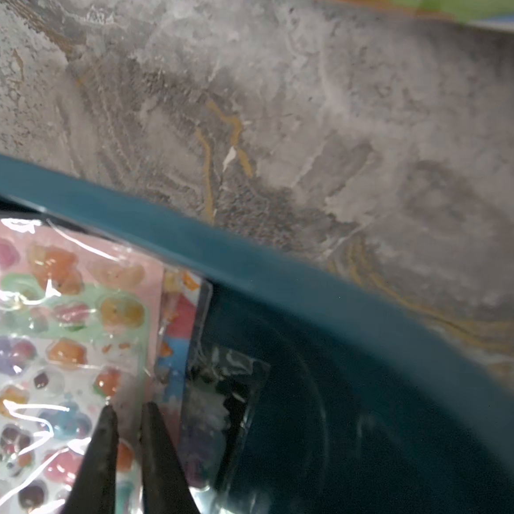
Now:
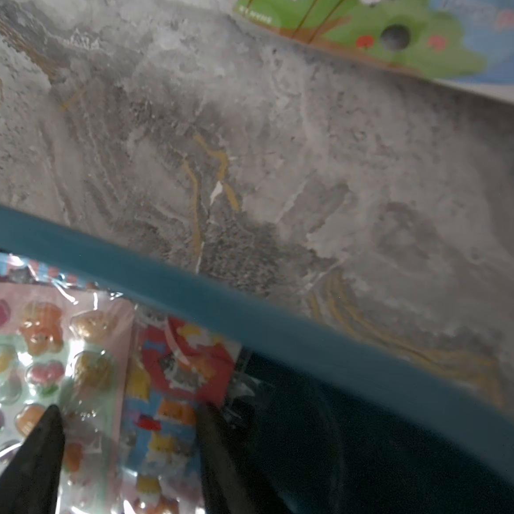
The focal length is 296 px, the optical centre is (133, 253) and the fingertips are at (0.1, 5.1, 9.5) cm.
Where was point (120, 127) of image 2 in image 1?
[133, 98]
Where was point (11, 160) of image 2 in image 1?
[30, 136]
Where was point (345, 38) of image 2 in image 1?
out of view
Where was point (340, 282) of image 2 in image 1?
[363, 248]
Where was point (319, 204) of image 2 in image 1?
[340, 166]
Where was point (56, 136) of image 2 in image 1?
[72, 111]
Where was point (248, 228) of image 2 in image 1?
[263, 194]
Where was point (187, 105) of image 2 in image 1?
[200, 72]
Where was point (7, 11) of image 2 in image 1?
out of view
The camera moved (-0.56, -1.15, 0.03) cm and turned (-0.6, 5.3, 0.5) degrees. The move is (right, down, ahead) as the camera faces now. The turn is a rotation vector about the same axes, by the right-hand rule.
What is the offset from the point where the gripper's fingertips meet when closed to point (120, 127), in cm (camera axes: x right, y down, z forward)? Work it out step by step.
Match in image 1: (133, 98)
Lens distortion: small, but non-square pixels can throw off triangulation
Estimated depth ≈ 10.8 cm
Right of the camera ≈ -0.4 cm
Down from the camera ≈ -4.3 cm
Offset = (right, down, depth) − fingertips = (-0.4, -4.3, 10.8) − (0.1, 5.1, 9.5) = (-0.5, -9.4, 1.3) cm
Would the fingertips close on that exact spot? no
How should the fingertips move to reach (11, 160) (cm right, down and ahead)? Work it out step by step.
Match in image 1: (30, 136)
Lens distortion: small, but non-square pixels can throw off triangulation
Estimated depth ≈ 11.7 cm
Right of the camera ≈ -4.8 cm
Down from the camera ≈ -3.4 cm
Offset = (right, down, depth) − fingertips = (-4.8, -3.4, 11.7) − (0.1, 5.1, 9.5) = (-4.9, -8.5, 2.2) cm
Would the fingertips close on that exact spot? no
